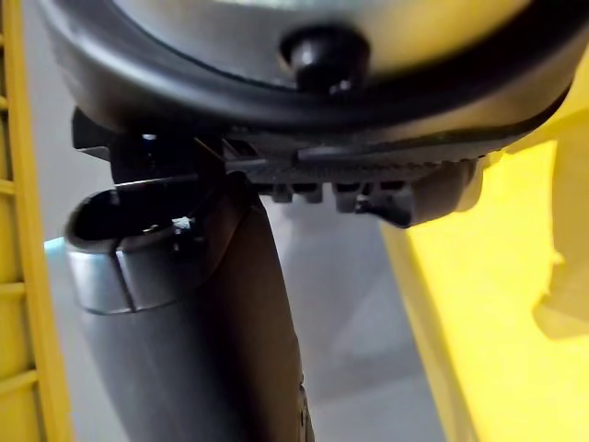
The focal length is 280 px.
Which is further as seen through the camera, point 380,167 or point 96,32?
point 380,167

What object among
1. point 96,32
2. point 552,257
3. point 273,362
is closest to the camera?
point 96,32

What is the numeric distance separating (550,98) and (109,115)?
10.5cm

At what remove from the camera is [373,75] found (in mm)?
53

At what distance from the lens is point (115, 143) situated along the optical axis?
0.07 meters

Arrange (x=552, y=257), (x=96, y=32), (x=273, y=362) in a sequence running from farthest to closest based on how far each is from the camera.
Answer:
(x=552, y=257), (x=273, y=362), (x=96, y=32)

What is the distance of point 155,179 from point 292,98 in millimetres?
35

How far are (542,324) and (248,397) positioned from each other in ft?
0.56

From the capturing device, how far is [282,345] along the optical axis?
0.08m

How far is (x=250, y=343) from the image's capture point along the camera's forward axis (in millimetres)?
63

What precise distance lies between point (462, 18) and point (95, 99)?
7.4 centimetres

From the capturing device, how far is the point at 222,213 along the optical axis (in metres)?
0.06

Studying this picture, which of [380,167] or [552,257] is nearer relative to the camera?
[380,167]

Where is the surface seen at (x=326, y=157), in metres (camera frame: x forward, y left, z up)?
(0.069, -0.006, 0.017)

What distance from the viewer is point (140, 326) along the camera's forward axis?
5.1cm

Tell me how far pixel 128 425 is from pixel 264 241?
0.159ft

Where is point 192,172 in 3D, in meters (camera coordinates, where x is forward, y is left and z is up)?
(0.061, 0.023, 0.011)

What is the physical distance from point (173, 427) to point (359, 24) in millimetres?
84

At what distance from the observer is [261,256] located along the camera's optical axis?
0.07 metres

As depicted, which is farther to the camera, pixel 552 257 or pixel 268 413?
pixel 552 257

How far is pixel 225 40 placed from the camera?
0.164 feet

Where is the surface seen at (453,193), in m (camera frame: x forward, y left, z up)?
(0.118, -0.065, 0.013)

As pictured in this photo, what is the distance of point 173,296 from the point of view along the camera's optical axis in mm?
51
